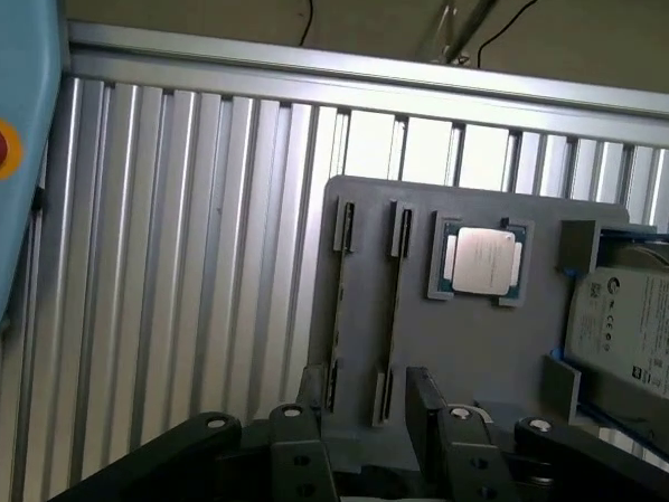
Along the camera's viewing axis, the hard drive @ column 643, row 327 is 23.0cm out.
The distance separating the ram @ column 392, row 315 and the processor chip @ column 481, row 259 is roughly 6.9cm.
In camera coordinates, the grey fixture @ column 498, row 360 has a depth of 30.3cm.
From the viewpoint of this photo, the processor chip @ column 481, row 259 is 28.6cm away.
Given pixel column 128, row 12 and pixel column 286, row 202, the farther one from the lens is pixel column 128, row 12.
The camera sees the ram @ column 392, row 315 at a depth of 30.0cm.
